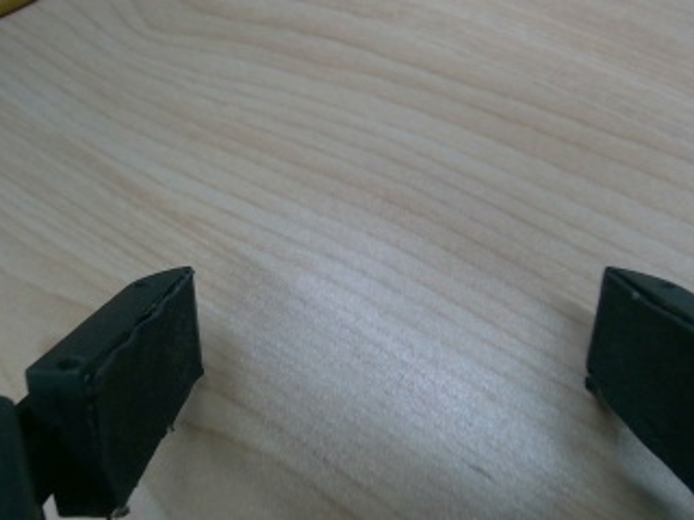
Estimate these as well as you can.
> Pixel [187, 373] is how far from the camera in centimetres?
9.5
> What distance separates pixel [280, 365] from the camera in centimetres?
10.4
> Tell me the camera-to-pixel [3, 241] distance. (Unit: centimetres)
12.4
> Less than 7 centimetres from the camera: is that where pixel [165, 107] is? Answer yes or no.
No.
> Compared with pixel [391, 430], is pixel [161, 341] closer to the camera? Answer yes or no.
Yes.
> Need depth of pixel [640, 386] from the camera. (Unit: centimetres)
7.4
